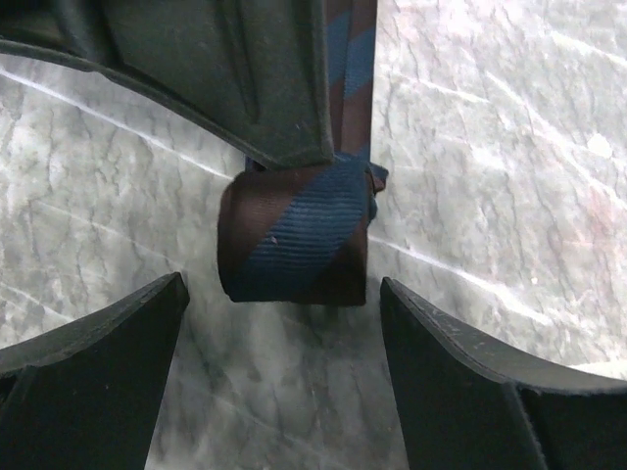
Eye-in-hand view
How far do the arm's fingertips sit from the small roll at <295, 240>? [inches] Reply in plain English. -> The gap between the jaw tips and the small roll at <295, 240> is about 1.7 inches.
